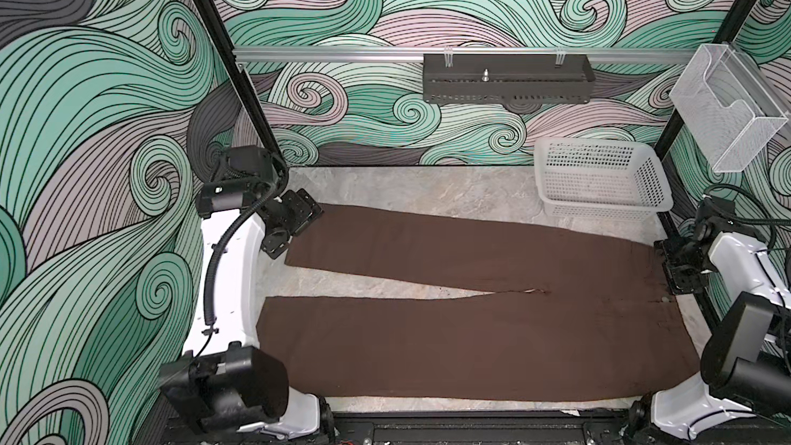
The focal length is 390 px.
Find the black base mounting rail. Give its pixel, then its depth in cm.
(603, 435), 75.3 cm
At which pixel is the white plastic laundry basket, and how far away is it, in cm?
(576, 180), 121.6 cm
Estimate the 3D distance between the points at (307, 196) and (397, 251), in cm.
36.8
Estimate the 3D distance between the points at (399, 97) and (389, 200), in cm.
30.1
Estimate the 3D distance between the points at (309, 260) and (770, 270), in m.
0.942
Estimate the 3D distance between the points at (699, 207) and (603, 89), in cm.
46.4
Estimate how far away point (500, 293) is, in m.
0.964
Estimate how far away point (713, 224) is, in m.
0.654
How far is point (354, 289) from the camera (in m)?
0.970
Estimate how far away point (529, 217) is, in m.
1.122
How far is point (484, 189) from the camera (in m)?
1.197
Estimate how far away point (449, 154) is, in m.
1.252
